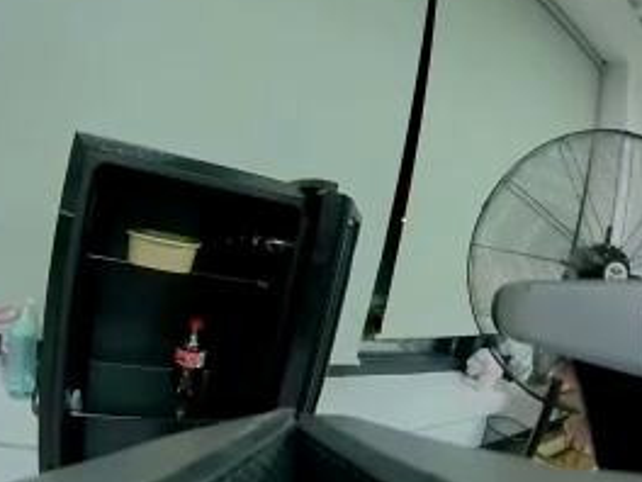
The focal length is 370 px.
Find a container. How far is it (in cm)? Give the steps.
Position in the image: (161, 251)
Endpoints: (129, 244), (196, 257)
Size in pixels = √((196 − 129)² + (257 − 244)²) = 68 px
Physical size ≈ 10.5 cm
Distance = focal length × physical size ÷ size in pixels = 370 × 10.5 ÷ 68 = 57.1 cm
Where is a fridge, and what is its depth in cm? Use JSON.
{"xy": [263, 286], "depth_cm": 64.7}
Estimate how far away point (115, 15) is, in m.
0.900
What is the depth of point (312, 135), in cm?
118.3
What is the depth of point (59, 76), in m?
0.868
